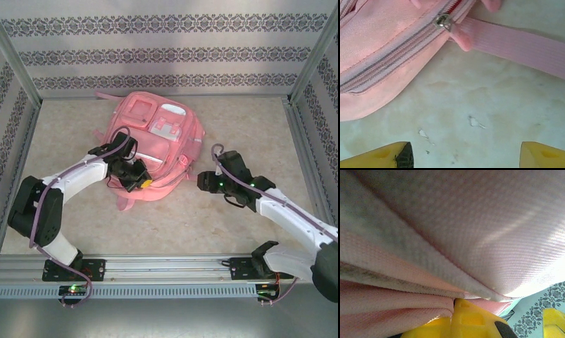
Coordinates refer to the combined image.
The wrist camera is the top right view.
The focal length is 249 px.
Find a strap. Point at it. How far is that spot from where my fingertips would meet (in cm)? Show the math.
Where the fingertips would meet: at (465, 154), depth ~ 9.3 cm
Strap: at (533, 51), depth ~ 20.1 cm
Ahead = object depth - fingertip depth = 20.1 - 9.3 = 10.8 cm
Right of the fingertips ~ 5.6 cm
Down from the fingertips ~ -4.3 cm
Distance = sqrt(ahead**2 + right**2 + down**2) = sqrt(10.8**2 + 5.6**2 + (-4.3)**2) = 12.9 cm
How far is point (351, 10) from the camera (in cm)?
16.9
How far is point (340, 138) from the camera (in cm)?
26.2
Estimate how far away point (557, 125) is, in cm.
18.6
